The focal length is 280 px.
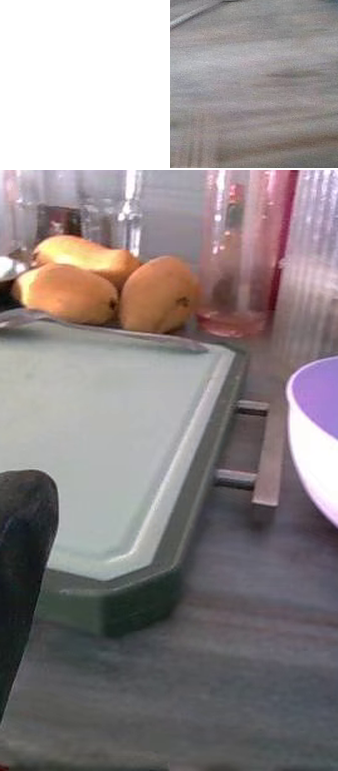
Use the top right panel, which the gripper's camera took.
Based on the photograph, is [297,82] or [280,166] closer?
[280,166]

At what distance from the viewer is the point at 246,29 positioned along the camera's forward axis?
295 millimetres

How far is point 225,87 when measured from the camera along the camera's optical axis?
21.7 cm

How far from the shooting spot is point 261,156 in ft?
0.544

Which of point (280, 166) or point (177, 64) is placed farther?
point (177, 64)

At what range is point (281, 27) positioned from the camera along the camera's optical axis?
299 millimetres

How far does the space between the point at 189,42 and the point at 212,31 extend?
31mm

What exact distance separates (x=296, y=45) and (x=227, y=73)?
7.7 centimetres

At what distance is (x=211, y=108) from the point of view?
198 millimetres

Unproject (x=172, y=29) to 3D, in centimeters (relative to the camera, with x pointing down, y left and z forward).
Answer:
(-5.5, 8.4, 28.9)

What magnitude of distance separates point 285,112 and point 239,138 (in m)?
0.040

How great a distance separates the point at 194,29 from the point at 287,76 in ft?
0.388

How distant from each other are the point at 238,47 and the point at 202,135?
0.112 metres

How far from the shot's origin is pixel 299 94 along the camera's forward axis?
21.3cm

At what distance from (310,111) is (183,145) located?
0.089 m

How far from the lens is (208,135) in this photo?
0.177 meters

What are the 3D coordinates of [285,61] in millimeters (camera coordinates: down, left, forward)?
(-19, -27, 249)

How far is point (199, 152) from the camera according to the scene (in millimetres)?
165

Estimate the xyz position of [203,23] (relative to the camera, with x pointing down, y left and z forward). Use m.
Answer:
(-0.064, 0.054, 0.303)

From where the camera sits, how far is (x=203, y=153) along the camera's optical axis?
165 millimetres
